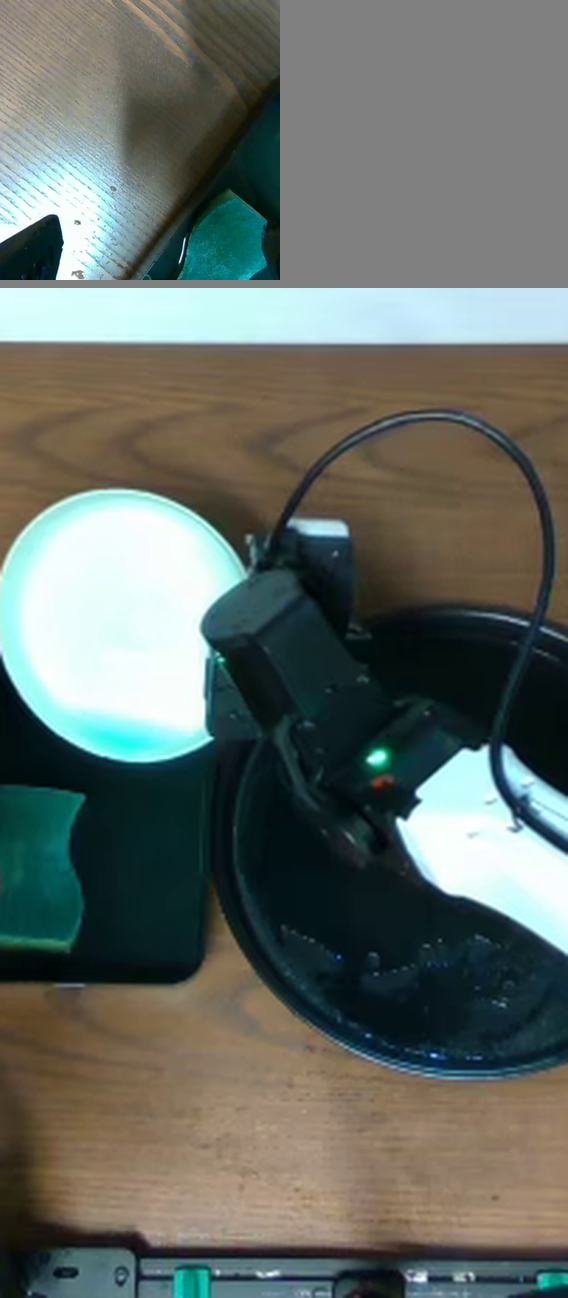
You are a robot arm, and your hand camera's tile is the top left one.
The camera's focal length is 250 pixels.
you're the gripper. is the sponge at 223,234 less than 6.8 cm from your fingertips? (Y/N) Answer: N
